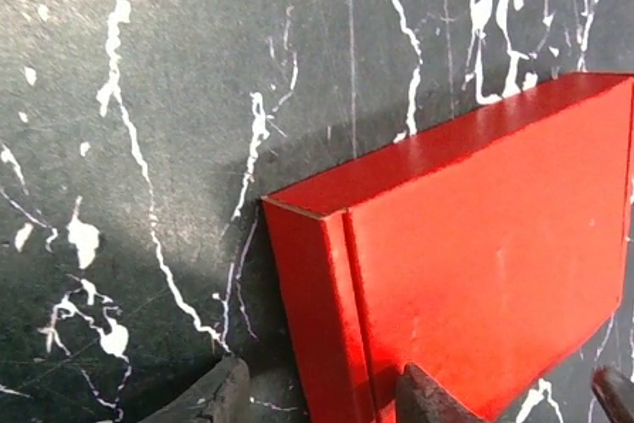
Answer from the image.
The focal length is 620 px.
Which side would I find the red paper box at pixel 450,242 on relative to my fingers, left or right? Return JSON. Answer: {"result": "right"}
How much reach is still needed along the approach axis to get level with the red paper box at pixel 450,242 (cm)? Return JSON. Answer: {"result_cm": 2}
